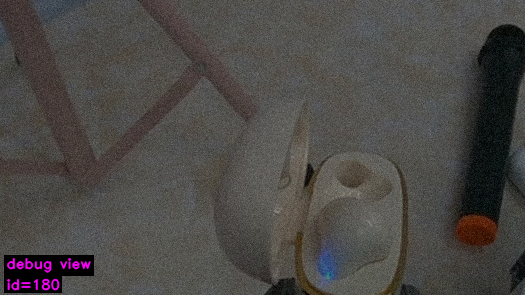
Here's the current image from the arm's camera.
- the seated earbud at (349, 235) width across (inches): 0.6
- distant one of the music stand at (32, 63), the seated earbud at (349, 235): music stand
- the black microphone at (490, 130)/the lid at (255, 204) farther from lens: black microphone
